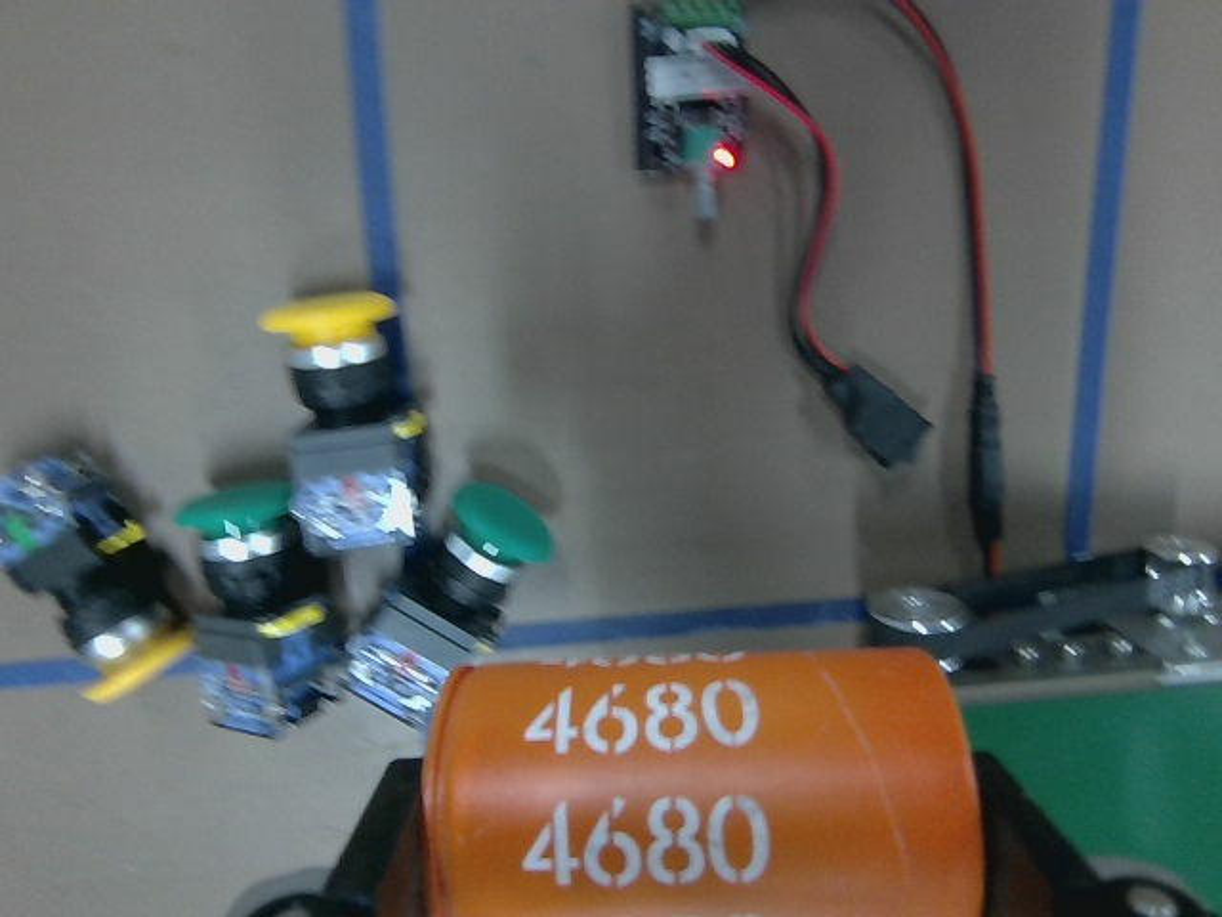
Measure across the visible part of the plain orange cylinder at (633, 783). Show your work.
Physical size ≈ 8.1 cm
Edge pixels: (424, 783), (974, 783)
Size in the image = 974 - 424 = 550 px
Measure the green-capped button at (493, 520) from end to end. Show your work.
Physical size ≈ 3.6 cm
Edge pixels: (454, 495), (548, 557)
Size in the image = √((548 - 454)² + (557 - 495)²) = 113 px
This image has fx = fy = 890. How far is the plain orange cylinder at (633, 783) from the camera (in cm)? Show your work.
Distance from the camera = focal length × physical size / size in the image = 890 × 8.1 / 550 = 13.1 cm
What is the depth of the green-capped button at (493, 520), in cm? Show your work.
Distance from the camera = focal length × physical size / size in the image = 890 × 3.6 / 113 = 28.4 cm
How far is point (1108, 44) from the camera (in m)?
0.286
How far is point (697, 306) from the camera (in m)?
0.298
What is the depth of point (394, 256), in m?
0.288
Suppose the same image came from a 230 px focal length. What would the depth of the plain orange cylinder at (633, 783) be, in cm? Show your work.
Distance from the camera = focal length × physical size / size in the image = 230 × 8.1 / 550 = 3.4 cm
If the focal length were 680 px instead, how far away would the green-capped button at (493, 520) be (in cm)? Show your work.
Distance from the camera = focal length × physical size / size in the image = 680 × 3.6 / 113 = 21.7 cm
